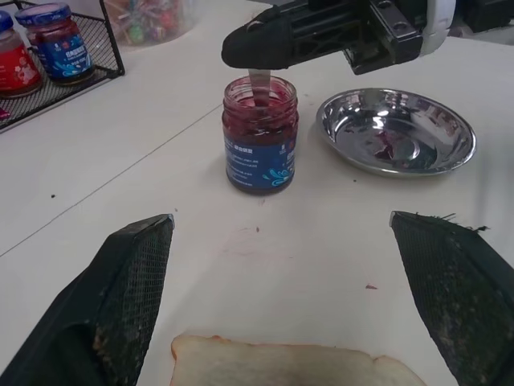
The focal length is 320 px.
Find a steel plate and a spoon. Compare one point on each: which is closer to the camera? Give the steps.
Steel plate: at (396, 131), depth ≈ 31.8 cm
Spoon: at (258, 78), depth ≈ 21.4 cm
Depths: 21.4 < 31.8
Closer: spoon
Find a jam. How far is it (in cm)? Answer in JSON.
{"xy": [259, 127], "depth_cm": 21.4}
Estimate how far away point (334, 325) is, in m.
0.184
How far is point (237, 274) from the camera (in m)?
0.210
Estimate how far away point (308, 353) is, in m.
0.163
